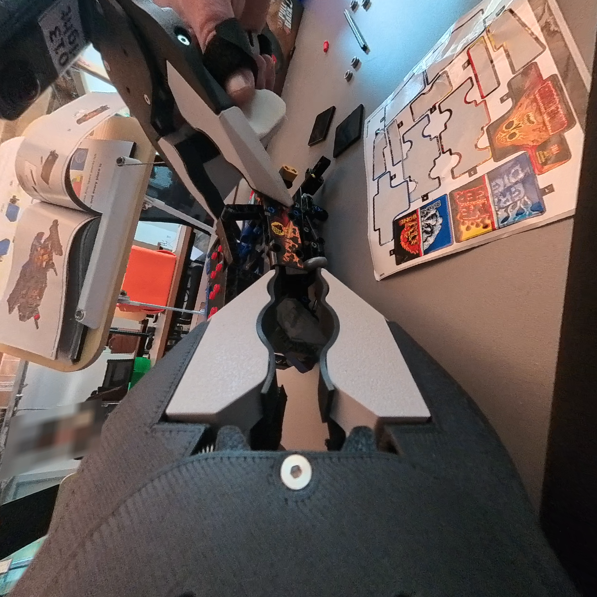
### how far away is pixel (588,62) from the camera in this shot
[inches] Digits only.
3.8

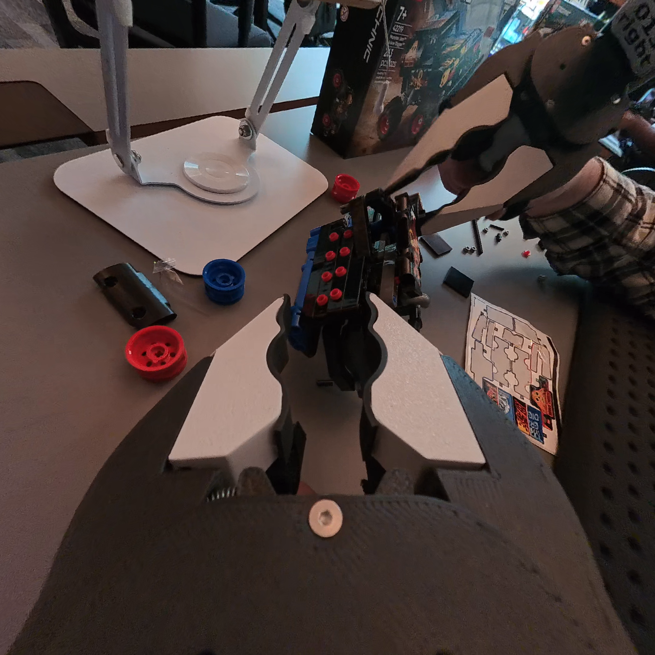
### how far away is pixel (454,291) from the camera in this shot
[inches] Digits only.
12.3

